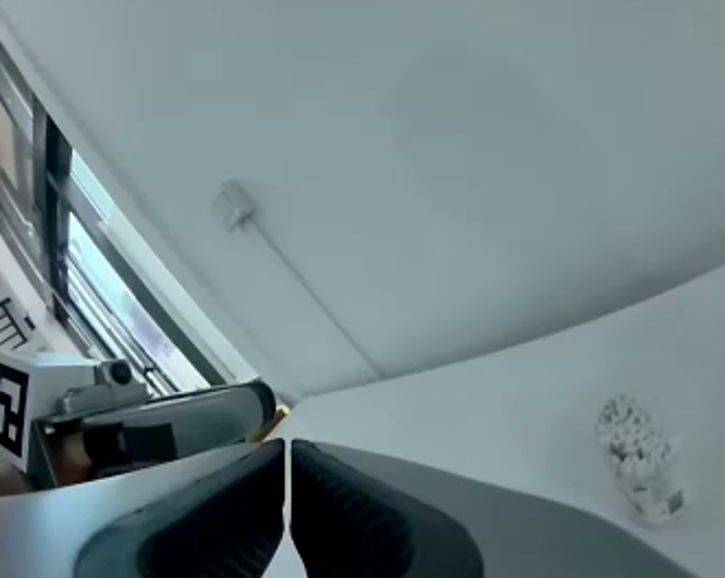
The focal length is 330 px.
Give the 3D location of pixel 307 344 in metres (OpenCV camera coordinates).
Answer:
(-0.130, 0.136, 0.786)

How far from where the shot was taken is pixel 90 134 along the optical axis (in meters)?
0.728

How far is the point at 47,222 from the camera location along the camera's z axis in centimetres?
166.1

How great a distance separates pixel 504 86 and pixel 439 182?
16.4cm

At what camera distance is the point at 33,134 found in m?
1.202

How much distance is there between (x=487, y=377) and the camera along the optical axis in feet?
1.551

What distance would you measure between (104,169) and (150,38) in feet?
1.460

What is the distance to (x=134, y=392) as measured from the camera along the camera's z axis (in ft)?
0.655

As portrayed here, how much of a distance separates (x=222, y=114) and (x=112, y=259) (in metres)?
1.489

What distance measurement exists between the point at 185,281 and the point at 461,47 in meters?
0.841

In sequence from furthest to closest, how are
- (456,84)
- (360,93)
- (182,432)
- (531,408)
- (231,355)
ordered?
(231,355) → (360,93) → (456,84) → (531,408) → (182,432)

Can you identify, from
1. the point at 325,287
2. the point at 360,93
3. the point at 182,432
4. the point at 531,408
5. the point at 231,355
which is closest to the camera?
the point at 182,432

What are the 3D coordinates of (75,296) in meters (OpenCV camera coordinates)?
(-2.581, 0.079, 2.316)

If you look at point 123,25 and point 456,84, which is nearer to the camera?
point 456,84

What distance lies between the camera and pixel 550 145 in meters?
0.412

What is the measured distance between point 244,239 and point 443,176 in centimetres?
44.7

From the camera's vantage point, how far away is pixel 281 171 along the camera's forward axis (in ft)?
1.933

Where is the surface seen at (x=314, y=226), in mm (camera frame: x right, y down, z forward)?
(-90, -120, 622)

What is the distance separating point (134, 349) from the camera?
206.0 centimetres

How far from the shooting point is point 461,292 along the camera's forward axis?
57.4cm

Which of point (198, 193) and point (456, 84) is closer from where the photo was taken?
point (456, 84)

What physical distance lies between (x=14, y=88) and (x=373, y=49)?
2711 millimetres

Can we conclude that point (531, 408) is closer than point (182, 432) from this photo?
No
